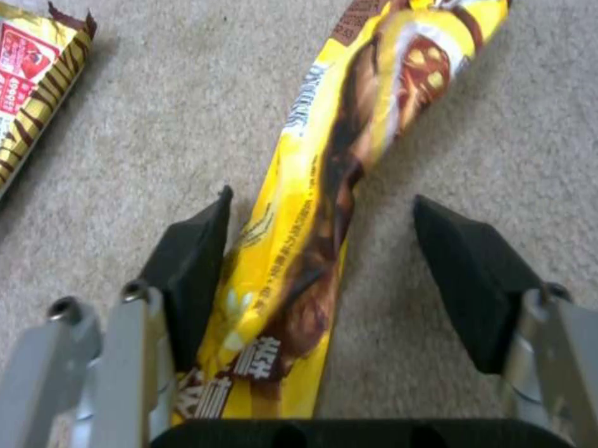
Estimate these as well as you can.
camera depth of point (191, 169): 0.152 m
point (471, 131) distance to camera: 0.148 m
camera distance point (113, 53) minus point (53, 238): 0.024 m
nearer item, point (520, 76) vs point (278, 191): Point (278, 191)
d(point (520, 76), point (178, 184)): 0.175 m
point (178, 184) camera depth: 0.151 m
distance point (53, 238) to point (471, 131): 0.205 m
